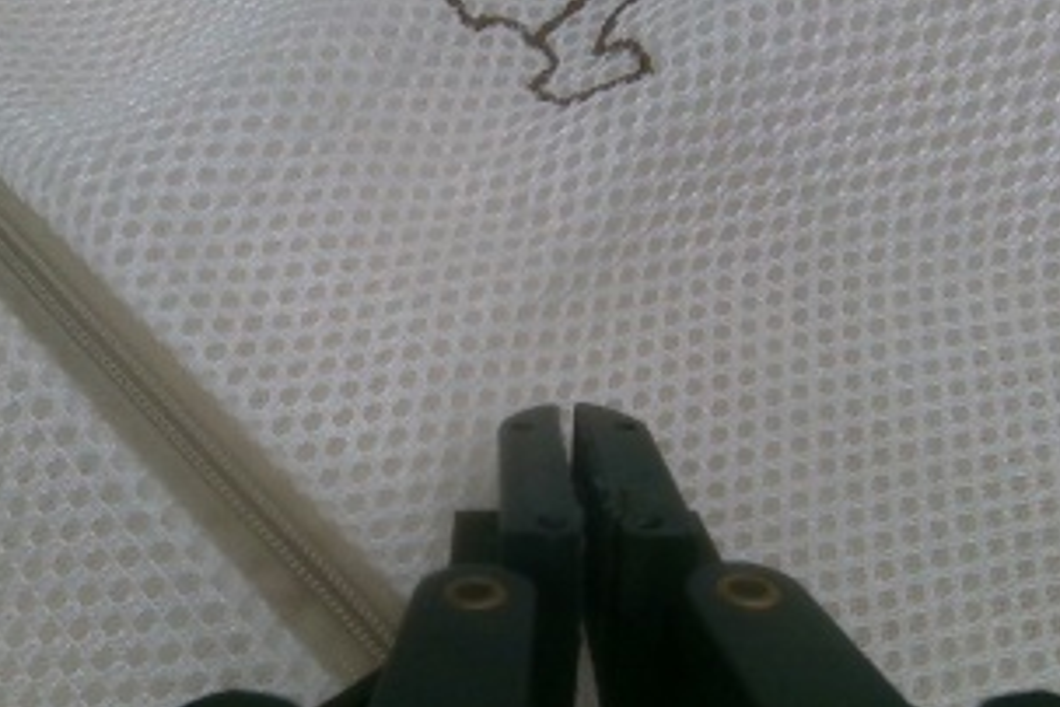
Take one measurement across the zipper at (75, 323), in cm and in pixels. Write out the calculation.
Actual span ≈ 1.1 cm
Endpoints: (51, 346), (110, 292)
Apparent span = sqrt((110 - 51)^2 + (346 - 292)^2) = 80 px
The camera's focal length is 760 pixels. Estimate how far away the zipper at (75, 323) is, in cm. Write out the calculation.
Depth = focal length * actual span / apparent span = 760 * 1.1 / 80 = 10.5 cm
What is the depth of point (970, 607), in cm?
10.0
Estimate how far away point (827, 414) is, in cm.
11.0
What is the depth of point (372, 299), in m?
0.110
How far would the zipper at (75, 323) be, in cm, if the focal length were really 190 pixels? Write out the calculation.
Depth = focal length * actual span / apparent span = 190 * 1.1 / 80 = 2.6 cm
